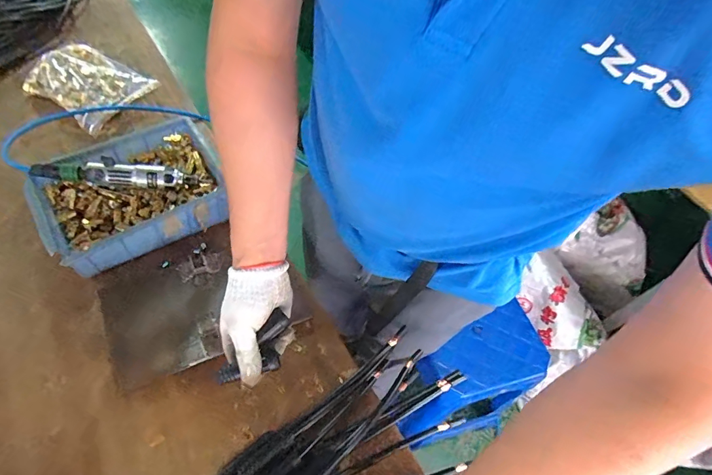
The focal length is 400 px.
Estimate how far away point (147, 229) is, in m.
0.661
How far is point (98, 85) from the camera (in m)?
0.839
